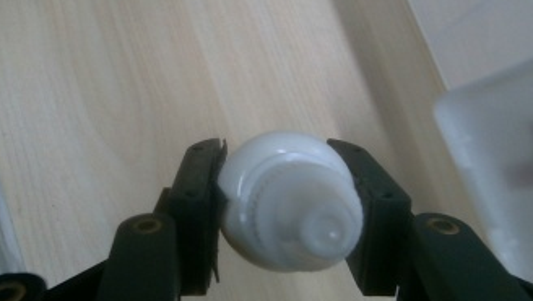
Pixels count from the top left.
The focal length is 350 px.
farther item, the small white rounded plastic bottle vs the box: box
